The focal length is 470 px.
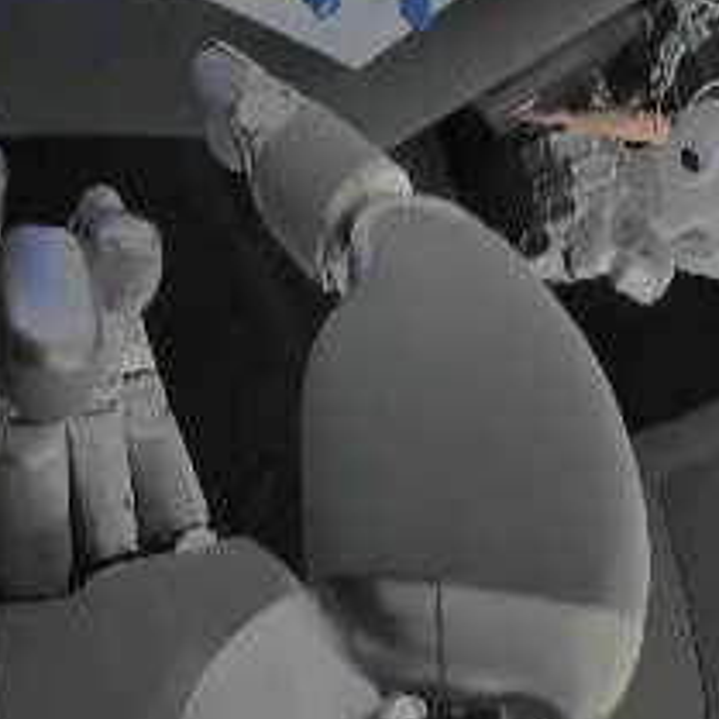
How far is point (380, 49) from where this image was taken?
0.336 m

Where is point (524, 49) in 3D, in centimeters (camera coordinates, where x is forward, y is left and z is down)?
(56.0, -23.9, -31.5)

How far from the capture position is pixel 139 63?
0.206 meters

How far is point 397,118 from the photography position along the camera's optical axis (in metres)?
0.595

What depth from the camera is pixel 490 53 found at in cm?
50.4

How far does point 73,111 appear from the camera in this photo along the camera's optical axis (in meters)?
0.209

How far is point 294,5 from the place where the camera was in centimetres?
22.3

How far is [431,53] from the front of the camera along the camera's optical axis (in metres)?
0.417

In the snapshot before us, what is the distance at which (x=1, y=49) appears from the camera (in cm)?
13.6

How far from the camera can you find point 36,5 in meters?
0.128

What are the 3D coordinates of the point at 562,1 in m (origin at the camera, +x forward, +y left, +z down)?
(0.442, -0.246, -0.298)
